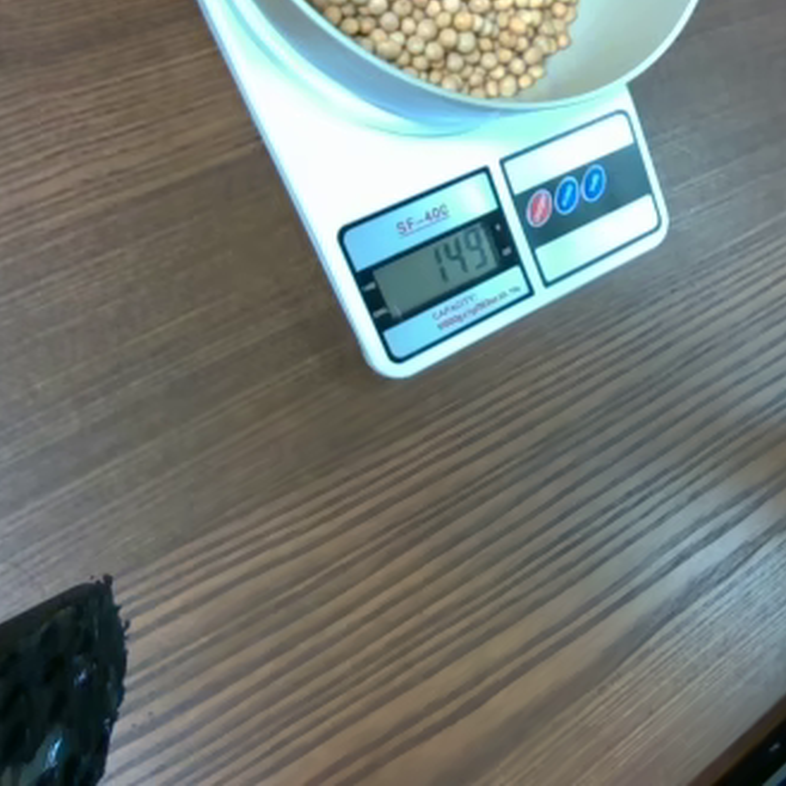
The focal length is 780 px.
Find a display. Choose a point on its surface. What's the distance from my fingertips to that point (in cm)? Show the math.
Where the fingertips would meet: at (494, 631), depth ≈ 9.5 cm
Display: at (455, 261), depth ≈ 30.2 cm
Ahead = object depth - fingertip depth = 30.2 - 9.5 = 20.7 cm
Right of the fingertips ≈ -1.7 cm
Down from the fingertips ≈ -7.1 cm
Distance = √(ahead² + right² + down²) = √(20.7² + (-1.7)² + (-7.1)²) = 21.9 cm
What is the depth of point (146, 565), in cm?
27.1
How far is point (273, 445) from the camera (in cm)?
29.0
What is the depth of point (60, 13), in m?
0.263
